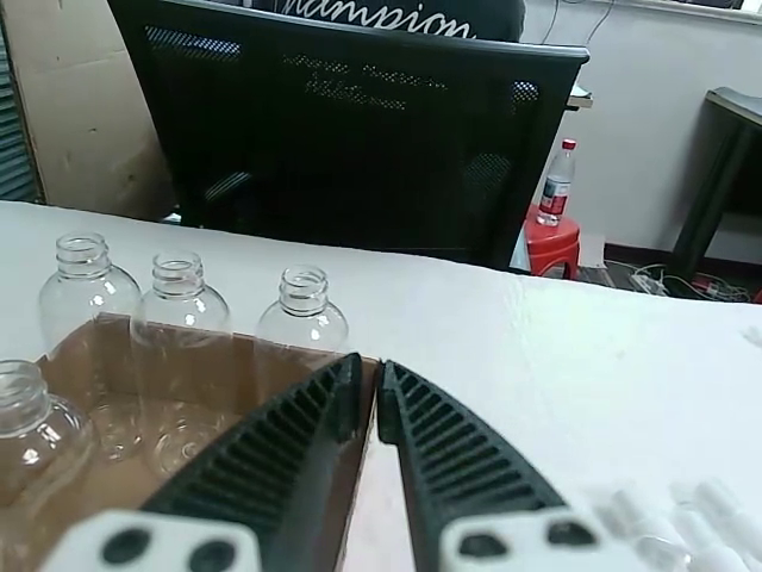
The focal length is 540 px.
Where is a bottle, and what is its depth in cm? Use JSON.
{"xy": [562, 167], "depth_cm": 136.0}
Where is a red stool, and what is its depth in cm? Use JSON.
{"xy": [551, 244], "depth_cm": 142.0}
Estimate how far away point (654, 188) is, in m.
2.106
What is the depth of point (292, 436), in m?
0.109
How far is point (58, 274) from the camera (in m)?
0.226
